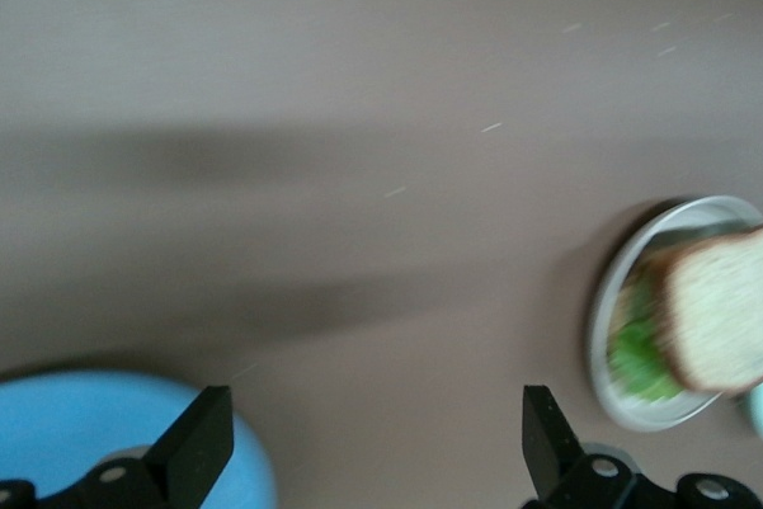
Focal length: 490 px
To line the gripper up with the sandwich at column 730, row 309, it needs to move 25.0 centimetres to the right.
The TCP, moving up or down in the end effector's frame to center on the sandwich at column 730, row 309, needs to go 3.0 centimetres down.
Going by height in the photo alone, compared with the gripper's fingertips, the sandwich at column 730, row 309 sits higher.
